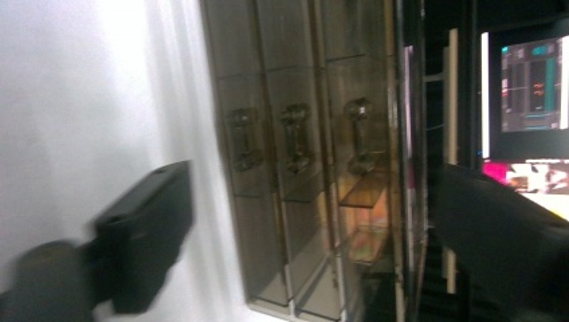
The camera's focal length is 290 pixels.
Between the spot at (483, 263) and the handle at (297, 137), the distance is 0.10 meters.
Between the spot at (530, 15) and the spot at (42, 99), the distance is 1.75 meters.
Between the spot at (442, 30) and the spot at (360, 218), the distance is 1.60 meters.
